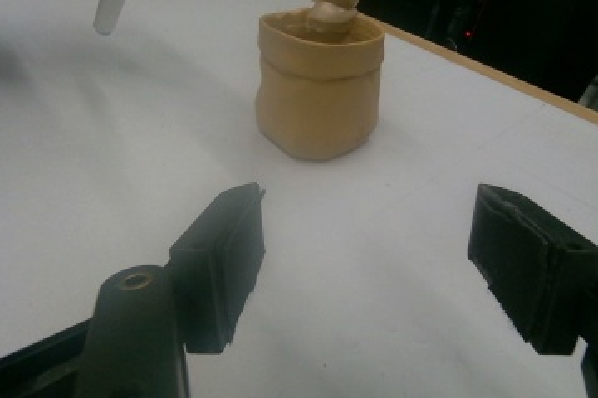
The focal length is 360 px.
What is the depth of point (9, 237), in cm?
16.4
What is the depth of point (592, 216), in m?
0.241
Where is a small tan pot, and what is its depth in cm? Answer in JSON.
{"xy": [319, 77], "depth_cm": 20.0}
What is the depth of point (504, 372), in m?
0.151
